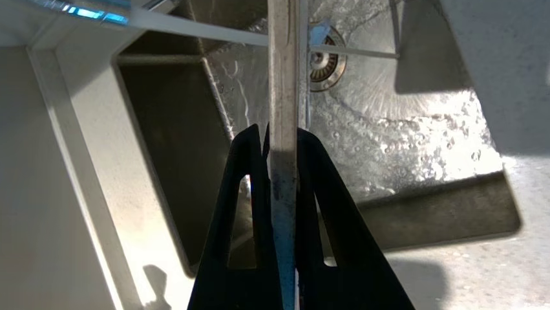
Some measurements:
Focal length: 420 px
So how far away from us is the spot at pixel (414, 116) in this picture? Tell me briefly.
Depth: 25.4 in.

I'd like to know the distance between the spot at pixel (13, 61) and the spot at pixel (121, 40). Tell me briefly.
Straight line: 8.8 in.

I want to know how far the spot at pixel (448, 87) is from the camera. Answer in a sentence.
The depth is 24.0 in.

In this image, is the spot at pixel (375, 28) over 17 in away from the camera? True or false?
True.

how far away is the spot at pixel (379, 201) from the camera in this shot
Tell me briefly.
Close to 27.4 in.

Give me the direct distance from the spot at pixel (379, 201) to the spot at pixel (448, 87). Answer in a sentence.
They're about 8.2 in apart.

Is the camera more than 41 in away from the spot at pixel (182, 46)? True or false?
False.

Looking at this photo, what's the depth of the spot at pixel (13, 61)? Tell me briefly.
28.3 in, roughly.

